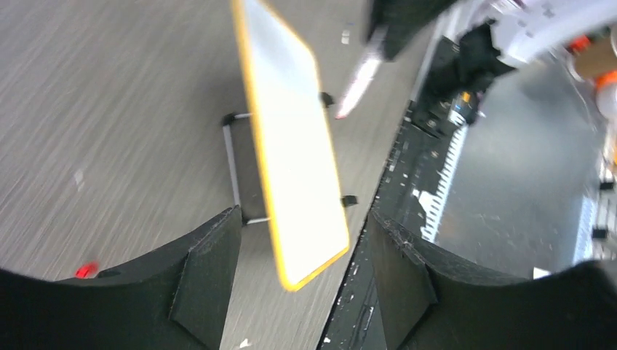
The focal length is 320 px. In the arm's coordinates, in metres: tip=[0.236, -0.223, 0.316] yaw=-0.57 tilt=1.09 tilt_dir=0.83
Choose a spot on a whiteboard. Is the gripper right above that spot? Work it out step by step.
Whiteboard: pixel (298, 174)
Going straight down, the gripper lands at: (237, 229)
Gap right in the picture ≈ 0.048 m
Gap up in the picture ≈ 0.055 m
Picture right, in the arm's axes = (cos(yaw), sin(yaw)) = (cos(-0.57), sin(-0.57)) = (0.842, -0.540)
Picture up, in the arm's axes = (-sin(yaw), cos(yaw)) = (0.540, 0.842)
Move = gap right × picture right + gap up × picture up = 0.048 × (0.842, -0.540) + 0.055 × (0.540, 0.842) = (0.070, 0.020) m
Target = tip + move = (0.236, -0.223) + (0.070, 0.020) = (0.306, -0.203) m
Length of the move = √(0.070² + 0.020²) = 0.073 m
Lined up (within 0.02 m)? 0.073 ≥ 0.02, so no
